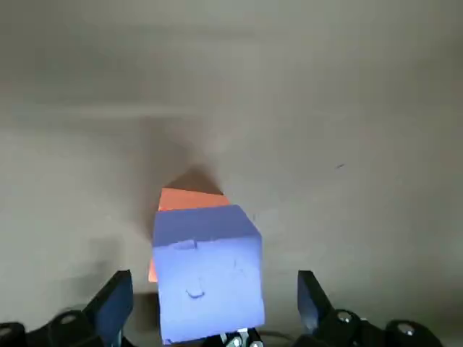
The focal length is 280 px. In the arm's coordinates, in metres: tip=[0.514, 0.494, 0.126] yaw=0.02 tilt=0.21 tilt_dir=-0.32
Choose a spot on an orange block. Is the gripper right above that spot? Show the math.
Orange block: at (174, 199)
Where the gripper would land: (217, 272)
Gap right in the image ≈ -0.024 m
Gap up in the image ≈ 0.015 m
Image right, in the arm's axes = (cos(yaw), sin(yaw)) = (cos(0.02), sin(0.02)) = (1.000, 0.020)
Image up, in the arm's axes = (-sin(yaw), cos(yaw)) = (-0.020, 1.000)
Move = gap right * image right + gap up * image up = -0.024 * (1.000, 0.020) + 0.015 * (-0.020, 1.000) = (-0.024, 0.015) m
Target = tip + move = (0.514, 0.494) + (-0.024, 0.015) = (0.490, 0.509) m
Distance to move = sqrt((-0.024)^2 + 0.015^2) = 0.028 m
Lined up (within 0.02 m)? 0.028 >= 0.02, so no
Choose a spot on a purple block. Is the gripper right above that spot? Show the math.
Purple block: at (207, 249)
Where the gripper would land: (217, 272)
Gap right in the image ≈ -0.006 m
Gap up in the image ≈ 0.018 m
Image right, in the arm's axes = (cos(yaw), sin(yaw)) = (cos(0.02), sin(0.02)) = (1.000, 0.020)
Image up, in the arm's axes = (-sin(yaw), cos(yaw)) = (-0.020, 1.000)
Move = gap right * image right + gap up * image up = -0.006 * (1.000, 0.020) + 0.018 * (-0.020, 1.000) = (-0.006, 0.018) m
Target = tip + move = (0.514, 0.494) + (-0.006, 0.018) = (0.508, 0.512) m
Distance to move = sqrt((-0.006)^2 + 0.018^2) = 0.019 m
Lined up (within 0.02 m)? 0.019 < 0.02, so yes
